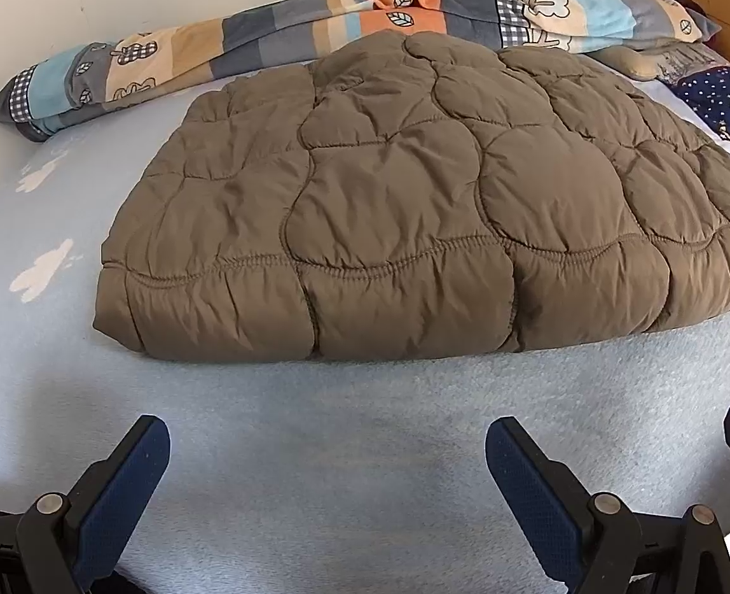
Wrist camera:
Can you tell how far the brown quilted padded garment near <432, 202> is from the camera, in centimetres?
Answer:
18.1 cm.
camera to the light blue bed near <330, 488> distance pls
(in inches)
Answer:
7.2 in.
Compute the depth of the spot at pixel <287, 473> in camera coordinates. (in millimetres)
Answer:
189 mm.
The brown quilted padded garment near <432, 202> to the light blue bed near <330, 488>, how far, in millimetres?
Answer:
150 mm.
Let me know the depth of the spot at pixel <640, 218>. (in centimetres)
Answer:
18.0 cm.
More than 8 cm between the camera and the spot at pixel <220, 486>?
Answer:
Yes.
